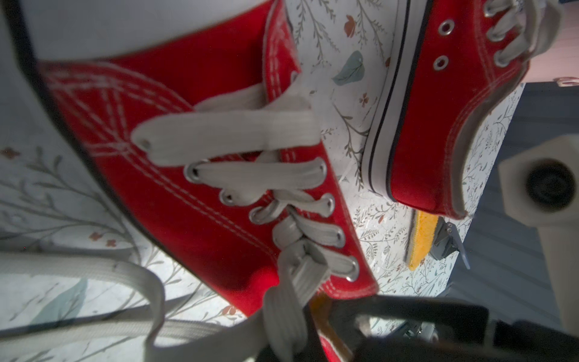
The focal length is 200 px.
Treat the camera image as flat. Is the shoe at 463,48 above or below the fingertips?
Above.
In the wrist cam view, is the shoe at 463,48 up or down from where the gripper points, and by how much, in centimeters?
Up by 10.0 cm.
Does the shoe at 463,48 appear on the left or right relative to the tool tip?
Right.
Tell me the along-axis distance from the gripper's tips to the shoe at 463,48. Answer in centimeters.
Roughly 8.6 cm.
